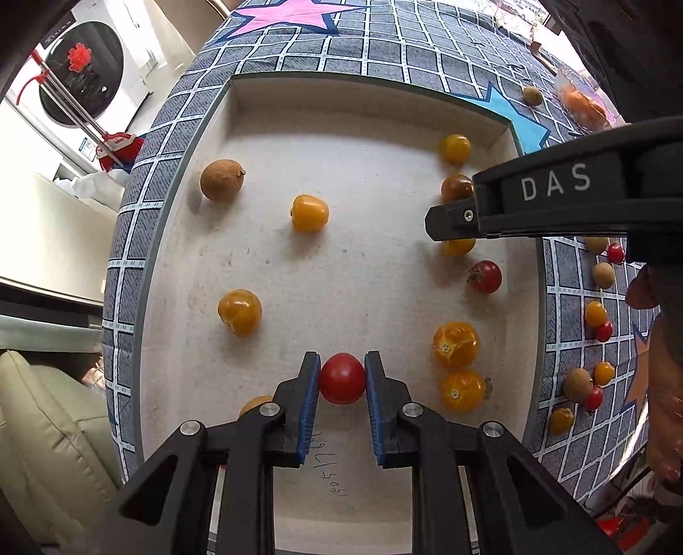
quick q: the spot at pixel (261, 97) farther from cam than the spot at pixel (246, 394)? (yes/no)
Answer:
Yes.
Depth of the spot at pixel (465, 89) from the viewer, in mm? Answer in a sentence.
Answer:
It's roughly 179 mm from the lens.
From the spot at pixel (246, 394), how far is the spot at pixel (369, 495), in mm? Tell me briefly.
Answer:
Straight line: 92 mm.
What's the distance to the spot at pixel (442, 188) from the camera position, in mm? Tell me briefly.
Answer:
143 mm from the camera.
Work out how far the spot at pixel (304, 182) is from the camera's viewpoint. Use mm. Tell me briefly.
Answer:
About 147 mm.
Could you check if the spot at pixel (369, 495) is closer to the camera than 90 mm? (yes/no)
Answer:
No.
